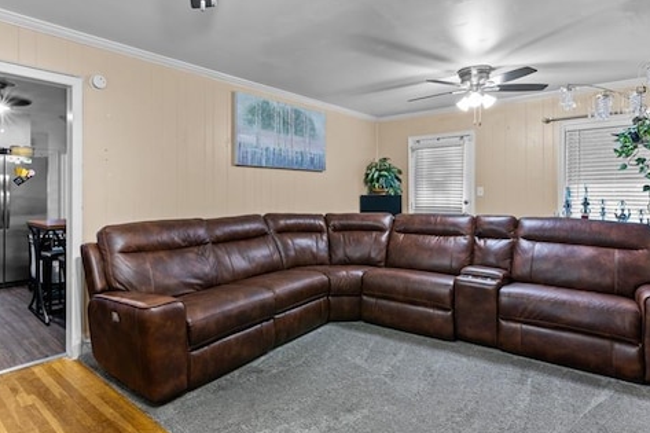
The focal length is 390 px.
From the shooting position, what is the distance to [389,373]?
9.50 ft

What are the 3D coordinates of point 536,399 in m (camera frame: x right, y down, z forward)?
(1.27, 1.11, 2.61)

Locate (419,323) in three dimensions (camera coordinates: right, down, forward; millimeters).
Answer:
(815, 941, 3650)

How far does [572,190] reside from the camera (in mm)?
5035

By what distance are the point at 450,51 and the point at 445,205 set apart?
9.45ft

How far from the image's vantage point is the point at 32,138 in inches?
223

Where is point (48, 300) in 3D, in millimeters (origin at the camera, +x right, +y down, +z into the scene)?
(-2862, 867, 3835)

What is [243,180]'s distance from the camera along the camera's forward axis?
14.5 ft

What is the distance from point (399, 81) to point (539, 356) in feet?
9.78

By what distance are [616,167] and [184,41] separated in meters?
4.81

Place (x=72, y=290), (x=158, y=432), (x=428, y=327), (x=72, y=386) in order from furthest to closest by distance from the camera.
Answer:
1. (x=428, y=327)
2. (x=72, y=290)
3. (x=72, y=386)
4. (x=158, y=432)

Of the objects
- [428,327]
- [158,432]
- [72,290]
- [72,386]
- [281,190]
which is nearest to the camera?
[158,432]

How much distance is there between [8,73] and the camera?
8.27 ft

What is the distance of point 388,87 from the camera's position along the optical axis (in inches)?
186

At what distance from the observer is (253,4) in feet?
8.30

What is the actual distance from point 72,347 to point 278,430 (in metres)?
1.88

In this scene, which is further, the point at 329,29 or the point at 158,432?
the point at 329,29

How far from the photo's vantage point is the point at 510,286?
3.43 metres

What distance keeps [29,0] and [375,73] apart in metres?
3.07

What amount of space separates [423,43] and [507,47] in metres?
0.74

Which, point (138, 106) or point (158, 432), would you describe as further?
point (138, 106)

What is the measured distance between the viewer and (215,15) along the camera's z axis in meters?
2.67

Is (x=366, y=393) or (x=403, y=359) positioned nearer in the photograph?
(x=366, y=393)
